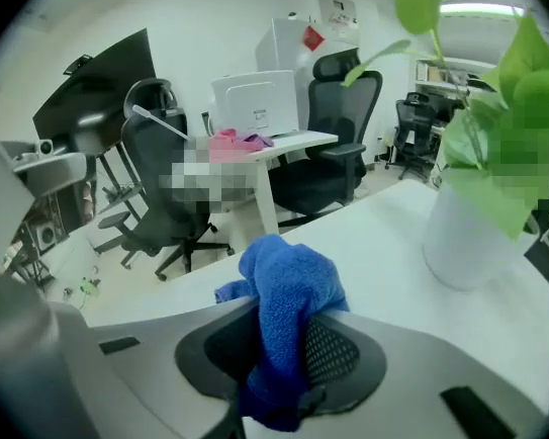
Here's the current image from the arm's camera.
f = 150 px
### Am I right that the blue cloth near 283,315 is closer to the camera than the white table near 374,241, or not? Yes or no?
yes

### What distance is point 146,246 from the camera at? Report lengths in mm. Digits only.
722

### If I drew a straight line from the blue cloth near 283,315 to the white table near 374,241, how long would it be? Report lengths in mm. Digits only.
127

